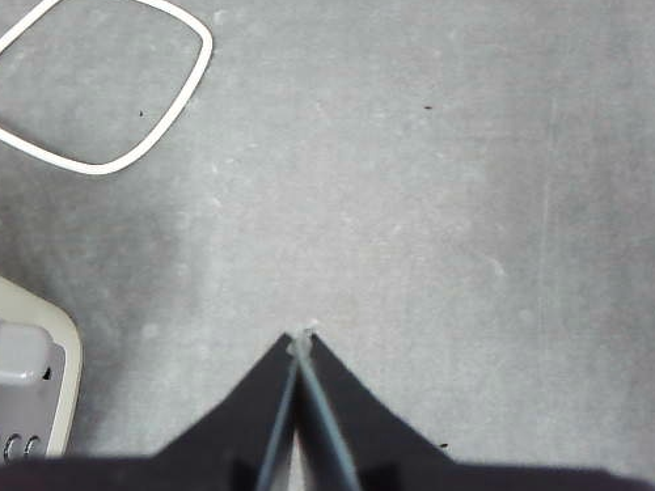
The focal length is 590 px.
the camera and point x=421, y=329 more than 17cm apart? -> yes
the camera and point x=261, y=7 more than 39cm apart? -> yes
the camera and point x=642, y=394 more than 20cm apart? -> yes
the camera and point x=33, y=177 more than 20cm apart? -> yes
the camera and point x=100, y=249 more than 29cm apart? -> yes
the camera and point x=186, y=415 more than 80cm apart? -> no
